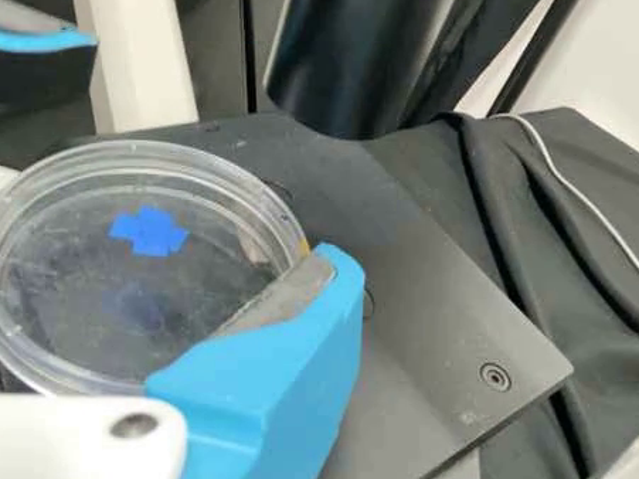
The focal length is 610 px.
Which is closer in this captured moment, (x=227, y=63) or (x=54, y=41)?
(x=54, y=41)

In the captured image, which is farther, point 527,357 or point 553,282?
point 553,282

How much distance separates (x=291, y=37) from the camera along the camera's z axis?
17.0cm

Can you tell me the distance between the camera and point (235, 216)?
14.6 centimetres

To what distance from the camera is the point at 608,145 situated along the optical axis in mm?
793

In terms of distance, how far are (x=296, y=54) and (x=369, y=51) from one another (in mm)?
22

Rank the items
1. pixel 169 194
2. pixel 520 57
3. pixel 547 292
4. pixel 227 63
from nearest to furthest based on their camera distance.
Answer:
pixel 169 194, pixel 547 292, pixel 520 57, pixel 227 63

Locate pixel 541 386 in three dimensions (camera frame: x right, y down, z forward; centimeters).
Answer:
(8.6, 5.7, 24.2)

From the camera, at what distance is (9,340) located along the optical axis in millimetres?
111

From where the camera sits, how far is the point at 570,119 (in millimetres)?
823

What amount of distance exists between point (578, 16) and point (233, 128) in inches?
27.75

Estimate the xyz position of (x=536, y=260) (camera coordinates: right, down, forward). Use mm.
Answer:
(212, 20, 604)

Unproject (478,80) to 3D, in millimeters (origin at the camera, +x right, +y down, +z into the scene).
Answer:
(256, -257, 976)

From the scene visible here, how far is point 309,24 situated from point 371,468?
0.138m

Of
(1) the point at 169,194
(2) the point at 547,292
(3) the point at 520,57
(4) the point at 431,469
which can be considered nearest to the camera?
(1) the point at 169,194

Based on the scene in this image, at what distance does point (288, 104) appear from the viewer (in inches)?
7.02

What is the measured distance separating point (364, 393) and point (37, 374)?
0.131m

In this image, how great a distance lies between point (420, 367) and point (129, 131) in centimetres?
17.5

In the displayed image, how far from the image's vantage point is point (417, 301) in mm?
257

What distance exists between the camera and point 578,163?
745 millimetres

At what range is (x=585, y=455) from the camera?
458 millimetres

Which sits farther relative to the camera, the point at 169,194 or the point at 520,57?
the point at 520,57

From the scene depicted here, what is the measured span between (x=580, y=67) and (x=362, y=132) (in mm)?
780
